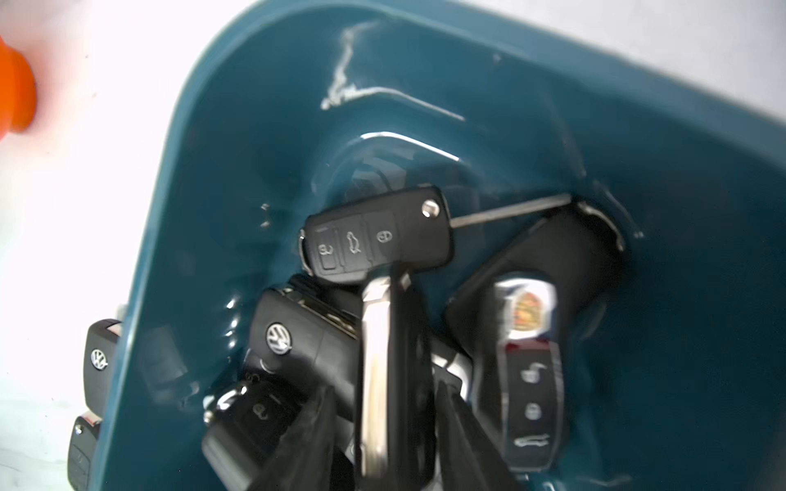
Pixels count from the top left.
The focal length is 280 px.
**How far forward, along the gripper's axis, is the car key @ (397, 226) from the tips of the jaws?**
Around 4 centimeters

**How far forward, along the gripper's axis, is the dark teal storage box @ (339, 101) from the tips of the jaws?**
Around 6 centimeters

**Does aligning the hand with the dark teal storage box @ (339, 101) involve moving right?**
No

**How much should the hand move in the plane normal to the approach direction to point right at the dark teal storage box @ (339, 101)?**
Left: 2 centimeters and up: 9 centimeters

